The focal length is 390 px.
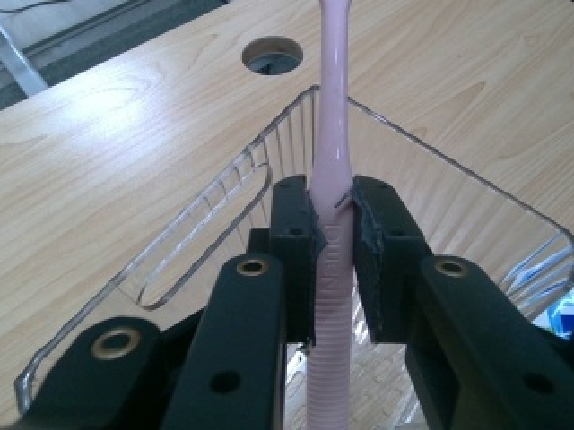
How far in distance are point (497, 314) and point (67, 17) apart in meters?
1.713

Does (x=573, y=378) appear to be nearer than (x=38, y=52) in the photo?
Yes

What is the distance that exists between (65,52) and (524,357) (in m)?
1.556

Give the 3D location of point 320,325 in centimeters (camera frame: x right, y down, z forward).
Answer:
(0.9, 3.0, 10.4)

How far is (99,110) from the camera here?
285mm

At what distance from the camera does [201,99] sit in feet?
0.944

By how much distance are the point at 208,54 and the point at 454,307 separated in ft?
0.994

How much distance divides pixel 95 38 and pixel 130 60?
48.38 inches

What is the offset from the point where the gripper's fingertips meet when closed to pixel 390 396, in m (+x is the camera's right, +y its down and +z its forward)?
(0.038, 0.089, 0.070)

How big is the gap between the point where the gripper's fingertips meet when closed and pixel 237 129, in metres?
0.177

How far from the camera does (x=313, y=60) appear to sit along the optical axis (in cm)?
30.7

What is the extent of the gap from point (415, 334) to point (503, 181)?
19.8 centimetres

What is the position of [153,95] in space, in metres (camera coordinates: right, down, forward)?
(-0.098, -0.088, 0.292)

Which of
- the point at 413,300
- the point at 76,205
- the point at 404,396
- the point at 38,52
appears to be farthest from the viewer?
the point at 38,52

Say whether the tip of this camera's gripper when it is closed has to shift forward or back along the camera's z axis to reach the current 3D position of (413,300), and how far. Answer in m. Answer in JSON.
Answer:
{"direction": "back", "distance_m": 0.027}

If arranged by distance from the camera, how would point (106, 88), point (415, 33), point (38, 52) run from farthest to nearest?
point (38, 52)
point (415, 33)
point (106, 88)

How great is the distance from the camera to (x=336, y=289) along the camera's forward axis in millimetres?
102

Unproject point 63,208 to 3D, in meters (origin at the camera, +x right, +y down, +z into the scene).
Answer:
(-0.135, -0.004, 0.241)

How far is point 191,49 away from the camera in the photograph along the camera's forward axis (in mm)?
319

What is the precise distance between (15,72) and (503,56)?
1.375m

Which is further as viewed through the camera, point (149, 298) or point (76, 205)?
point (76, 205)

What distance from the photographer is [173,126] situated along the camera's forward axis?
27.5 centimetres

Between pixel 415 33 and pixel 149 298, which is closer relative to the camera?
pixel 149 298

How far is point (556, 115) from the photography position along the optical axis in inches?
10.47

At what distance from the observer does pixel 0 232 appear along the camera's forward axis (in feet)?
0.770

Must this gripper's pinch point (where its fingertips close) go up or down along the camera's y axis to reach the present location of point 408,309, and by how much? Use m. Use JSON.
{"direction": "down", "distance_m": 0.025}

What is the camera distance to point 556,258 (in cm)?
10.2
